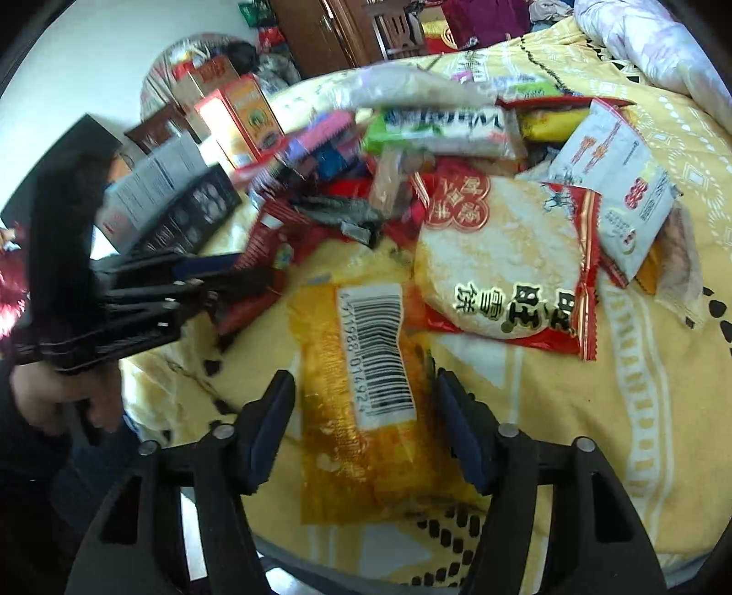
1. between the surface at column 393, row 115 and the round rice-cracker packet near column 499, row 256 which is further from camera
The surface at column 393, row 115
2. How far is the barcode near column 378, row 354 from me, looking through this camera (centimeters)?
10.1 cm
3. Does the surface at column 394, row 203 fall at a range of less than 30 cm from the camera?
Yes
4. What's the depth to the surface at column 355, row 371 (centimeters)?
10.0 cm
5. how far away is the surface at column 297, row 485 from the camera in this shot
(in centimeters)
10.8 cm
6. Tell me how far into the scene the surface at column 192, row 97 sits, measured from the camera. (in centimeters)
117.6 cm
